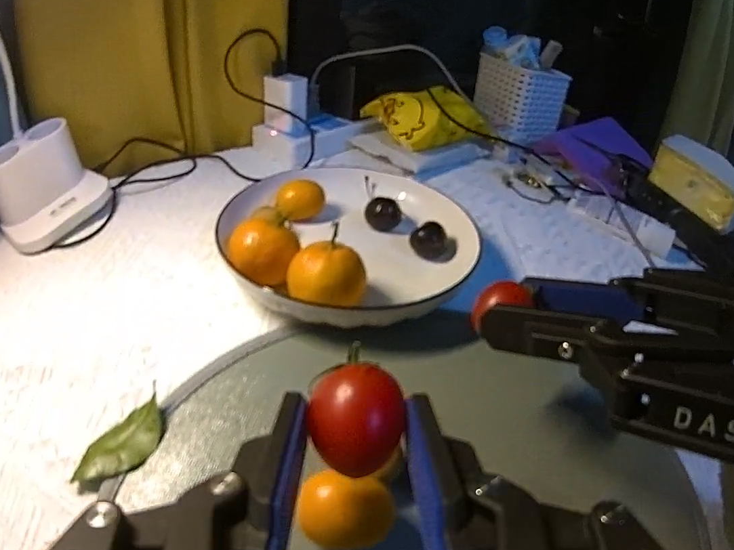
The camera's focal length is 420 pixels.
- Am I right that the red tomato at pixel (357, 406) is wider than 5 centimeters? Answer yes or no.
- no
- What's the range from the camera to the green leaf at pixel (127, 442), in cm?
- 16.7 centimeters.
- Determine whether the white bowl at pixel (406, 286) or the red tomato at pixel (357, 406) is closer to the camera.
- Pretty sure it's the red tomato.
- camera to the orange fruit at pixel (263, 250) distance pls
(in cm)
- Around 22.9 centimeters.
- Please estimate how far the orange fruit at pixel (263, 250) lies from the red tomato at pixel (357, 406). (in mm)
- Close to 142 millimeters.
